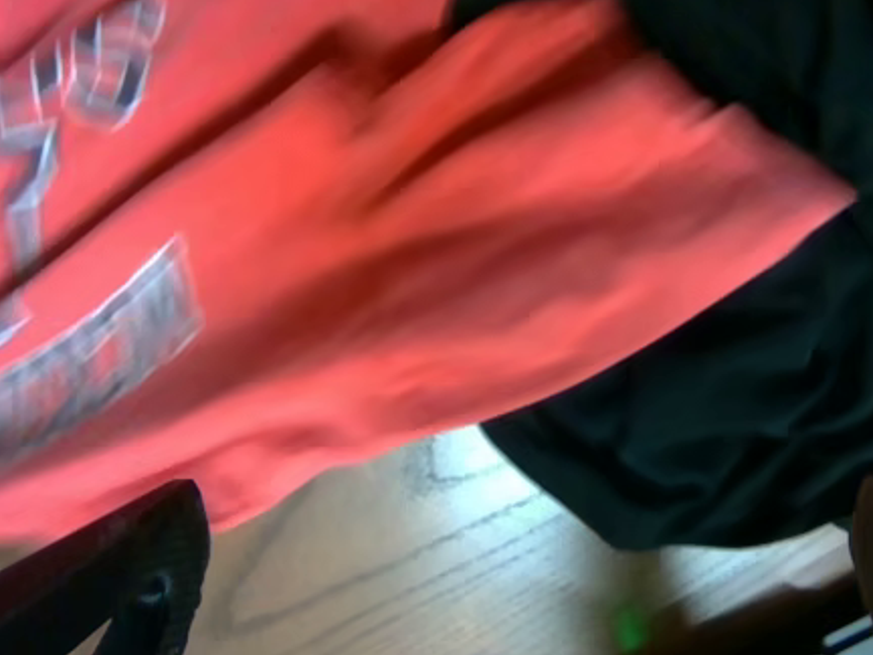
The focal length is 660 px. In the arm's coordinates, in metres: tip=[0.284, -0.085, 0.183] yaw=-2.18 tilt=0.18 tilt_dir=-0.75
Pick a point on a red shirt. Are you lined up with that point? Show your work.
Red shirt: at (289, 225)
Going straight down, the gripper lands at: (514, 271)
Offset right in the image ≈ -0.094 m
Offset up in the image ≈ 0.014 m
Image right, in the arm's axes = (cos(yaw), sin(yaw)) = (cos(-2.18), sin(-2.18)) = (-0.572, -0.820)
Image up, in the arm's axes = (-sin(yaw), cos(yaw)) = (0.820, -0.572)
Move = offset right × image right + offset up × image up = -0.094 × (-0.572, -0.820) + 0.014 × (0.820, -0.572) = (0.065, 0.069) m
Goal = tip + move = (0.284, -0.085) + (0.065, 0.069) = (0.349, -0.016) m
Length of the move = √(0.065² + 0.069²) = 0.095 m
Lined up (within 0.02 m)? 0.095 ≥ 0.02, so no
